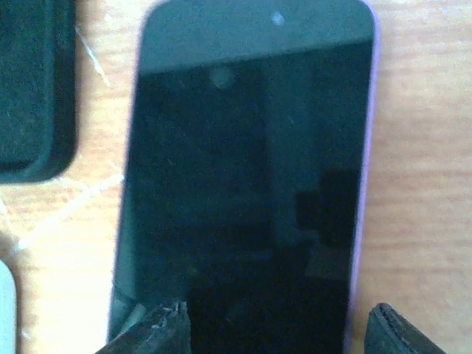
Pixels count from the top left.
When adding a border on one side to centre the black case at [29, 85], which side is left without a border, right or left?
Options: left | right
Answer: right
Would the part of the black case at [29, 85] survive a crop that discards the right half of the image?
Options: yes | no
Answer: yes
